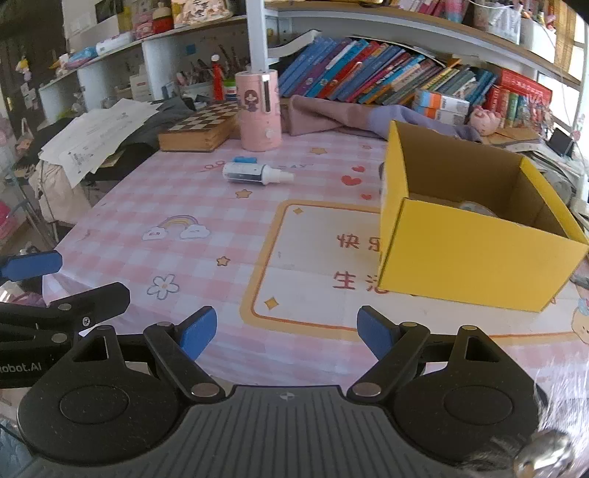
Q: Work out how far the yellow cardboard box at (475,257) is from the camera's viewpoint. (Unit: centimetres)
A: I'd estimate 21.5 centimetres.
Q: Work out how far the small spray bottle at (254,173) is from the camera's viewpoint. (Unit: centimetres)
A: I'd estimate 42.1 centimetres.
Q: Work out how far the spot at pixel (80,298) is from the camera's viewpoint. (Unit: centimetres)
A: I'd estimate 10.9 centimetres.
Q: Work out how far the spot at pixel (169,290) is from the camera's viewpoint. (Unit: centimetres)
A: I'd estimate 29.2 centimetres.
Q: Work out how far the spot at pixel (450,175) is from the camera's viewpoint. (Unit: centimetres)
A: I'd estimate 36.9 centimetres.
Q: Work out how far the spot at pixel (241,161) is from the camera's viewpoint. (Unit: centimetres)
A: I'd estimate 46.2 centimetres.
